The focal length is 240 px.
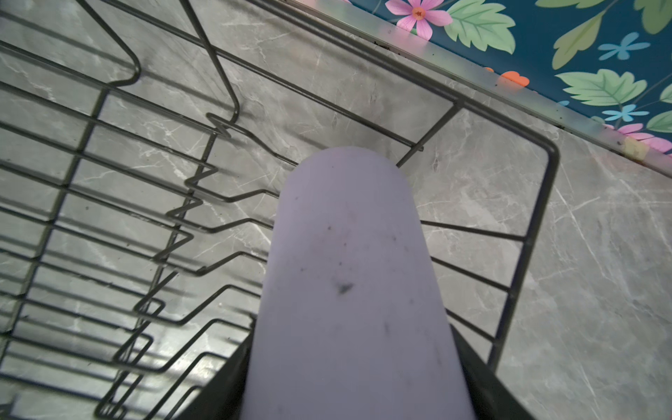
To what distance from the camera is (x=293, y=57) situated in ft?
0.702

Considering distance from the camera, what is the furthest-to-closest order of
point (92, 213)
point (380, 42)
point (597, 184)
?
point (597, 184)
point (380, 42)
point (92, 213)

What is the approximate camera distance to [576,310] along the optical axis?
0.261 meters

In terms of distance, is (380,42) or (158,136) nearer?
(158,136)

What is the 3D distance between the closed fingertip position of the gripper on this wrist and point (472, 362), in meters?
0.044

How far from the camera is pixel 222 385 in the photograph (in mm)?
68

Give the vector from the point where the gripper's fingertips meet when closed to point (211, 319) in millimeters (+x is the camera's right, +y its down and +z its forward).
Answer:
(-119, 44, 107)

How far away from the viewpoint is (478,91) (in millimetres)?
242

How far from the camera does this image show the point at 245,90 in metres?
0.207

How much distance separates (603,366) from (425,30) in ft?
1.322

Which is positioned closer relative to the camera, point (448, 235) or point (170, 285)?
point (170, 285)

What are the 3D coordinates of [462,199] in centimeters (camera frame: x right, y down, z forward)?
(11.2, -0.3, 24.0)

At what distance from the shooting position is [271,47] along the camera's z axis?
8.31 inches

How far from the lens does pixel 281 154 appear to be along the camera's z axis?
8.31 inches

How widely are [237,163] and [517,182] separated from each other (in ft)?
0.914

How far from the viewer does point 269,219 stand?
0.209 meters

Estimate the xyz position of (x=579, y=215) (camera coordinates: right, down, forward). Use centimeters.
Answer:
(25.3, 1.4, 26.2)

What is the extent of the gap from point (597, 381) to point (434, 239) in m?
0.253

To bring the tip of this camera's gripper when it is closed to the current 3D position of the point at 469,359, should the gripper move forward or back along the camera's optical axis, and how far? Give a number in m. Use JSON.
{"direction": "back", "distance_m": 0.019}

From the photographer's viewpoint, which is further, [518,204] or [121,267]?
[518,204]

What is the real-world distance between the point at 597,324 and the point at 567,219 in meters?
0.119

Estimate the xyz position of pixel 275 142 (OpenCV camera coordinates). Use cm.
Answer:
(-6.8, -5.1, 21.0)

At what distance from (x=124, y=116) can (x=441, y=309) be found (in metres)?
0.263

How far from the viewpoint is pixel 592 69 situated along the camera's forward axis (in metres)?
0.225

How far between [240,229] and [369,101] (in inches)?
6.35

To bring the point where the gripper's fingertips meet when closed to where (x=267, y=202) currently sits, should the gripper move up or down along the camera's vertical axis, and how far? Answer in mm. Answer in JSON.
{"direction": "up", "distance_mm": 50}

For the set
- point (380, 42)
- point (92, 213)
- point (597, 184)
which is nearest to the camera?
point (92, 213)
